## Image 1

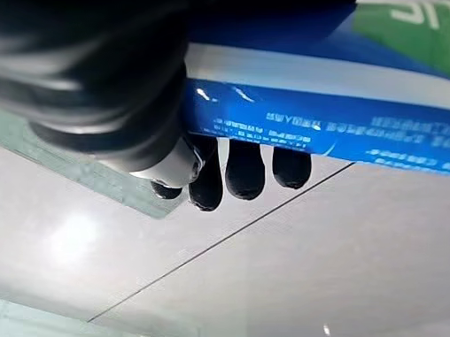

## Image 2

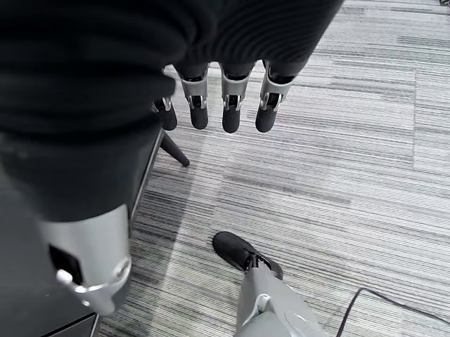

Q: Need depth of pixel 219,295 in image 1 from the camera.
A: It's 86.5 cm away.
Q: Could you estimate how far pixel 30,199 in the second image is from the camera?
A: Maybe 6.2 cm.
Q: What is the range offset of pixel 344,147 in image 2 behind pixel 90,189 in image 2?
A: Looks like 52.3 cm.
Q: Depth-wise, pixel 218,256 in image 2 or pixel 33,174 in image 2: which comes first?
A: Pixel 33,174 in image 2 is closest.
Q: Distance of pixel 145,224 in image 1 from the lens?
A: Somewhere near 66.8 cm.
